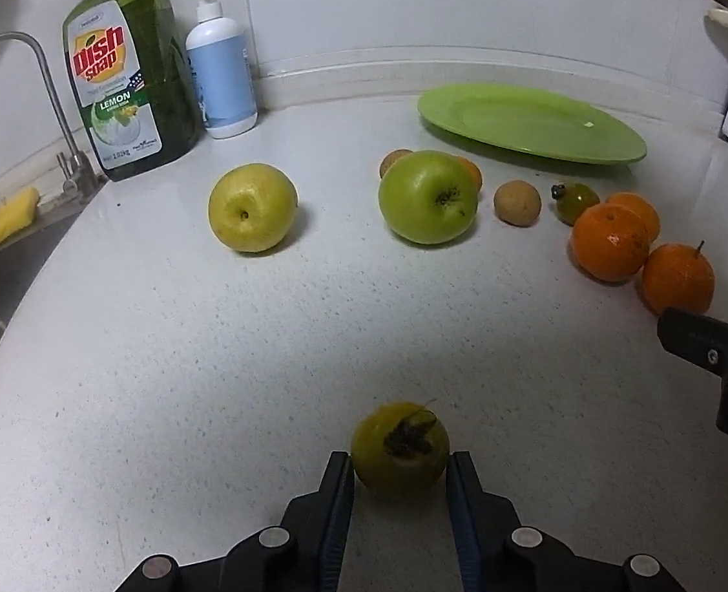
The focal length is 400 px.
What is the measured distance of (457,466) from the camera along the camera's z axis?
0.320 ft

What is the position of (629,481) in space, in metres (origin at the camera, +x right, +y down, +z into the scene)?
(0.096, 0.063, 0.108)

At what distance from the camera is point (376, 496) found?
0.388 feet

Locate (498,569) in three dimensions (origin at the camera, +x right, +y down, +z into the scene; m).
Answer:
(0.025, 0.052, 0.059)

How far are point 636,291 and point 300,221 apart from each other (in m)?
0.200

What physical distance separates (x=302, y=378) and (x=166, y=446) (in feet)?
0.211

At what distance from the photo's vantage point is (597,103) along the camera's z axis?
1.461ft

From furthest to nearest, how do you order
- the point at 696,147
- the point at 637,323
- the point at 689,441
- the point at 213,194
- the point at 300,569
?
the point at 696,147 > the point at 213,194 > the point at 637,323 > the point at 689,441 > the point at 300,569

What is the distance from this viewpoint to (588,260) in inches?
6.85

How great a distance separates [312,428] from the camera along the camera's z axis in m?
0.139

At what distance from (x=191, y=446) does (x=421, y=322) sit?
0.110 meters

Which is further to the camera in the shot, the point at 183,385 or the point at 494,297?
the point at 494,297

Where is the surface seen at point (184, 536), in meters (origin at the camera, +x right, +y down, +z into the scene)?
(-0.066, 0.081, 0.111)

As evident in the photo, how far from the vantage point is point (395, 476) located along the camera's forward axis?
10.0cm

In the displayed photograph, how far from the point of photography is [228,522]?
0.115m

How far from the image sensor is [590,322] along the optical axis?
0.539 feet

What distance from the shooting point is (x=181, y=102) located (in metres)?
0.355

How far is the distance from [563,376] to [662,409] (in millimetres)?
48

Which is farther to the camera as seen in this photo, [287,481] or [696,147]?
[696,147]

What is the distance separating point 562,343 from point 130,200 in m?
0.366

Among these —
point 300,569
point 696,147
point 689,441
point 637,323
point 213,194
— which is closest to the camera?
point 300,569

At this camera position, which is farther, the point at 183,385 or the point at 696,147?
the point at 696,147
